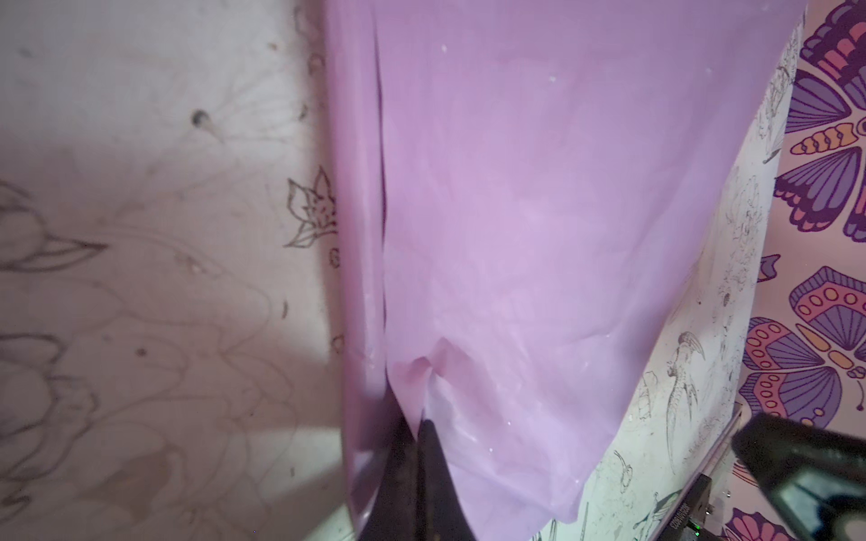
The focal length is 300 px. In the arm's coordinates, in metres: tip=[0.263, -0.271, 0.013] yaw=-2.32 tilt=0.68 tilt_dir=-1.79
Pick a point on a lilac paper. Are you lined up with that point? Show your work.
Lilac paper: pixel (539, 210)
Where the gripper would land if it went straight down: (405, 431)
Offset right in the image: about 0.034 m
Offset up in the image: about 0.065 m
Image right, in the arm's axes = (cos(yaw), sin(yaw)) = (cos(-2.32), sin(-2.32)) = (-0.681, -0.732)
Image up, in the arm's axes = (-sin(yaw), cos(yaw)) = (0.732, -0.681)
Move = offset right * image right + offset up * image up = 0.034 * (-0.681, -0.732) + 0.065 * (0.732, -0.681) = (0.024, -0.069) m
Goal = tip + move = (0.263, -0.271) + (0.024, -0.069) = (0.287, -0.340) m
Length of the move = sqrt(0.024^2 + (-0.069)^2) = 0.073 m
Lined up (within 0.02 m)? 0.073 >= 0.02, so no
